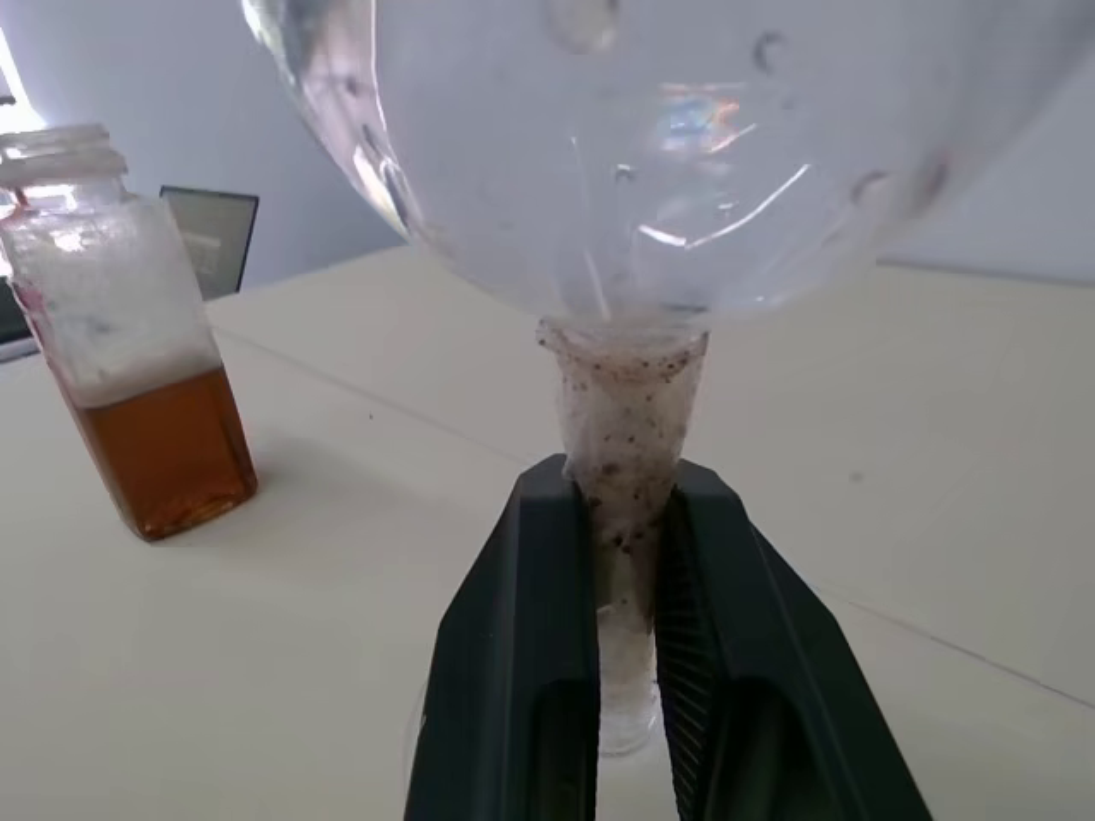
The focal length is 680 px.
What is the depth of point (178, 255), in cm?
27.2
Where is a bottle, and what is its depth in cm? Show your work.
Position in the image: (105, 286)
Opposite edges: (46, 130), (195, 525)
Size in pixels = sqrt((195 - 46)**2 + (525 - 130)**2) = 422 px
True size ~ 16.5 cm
Distance from the camera = focal length * true size / size in pixels = 680 * 16.5 / 422 = 26.6 cm
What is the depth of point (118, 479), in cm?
27.2
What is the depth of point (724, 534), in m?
0.07
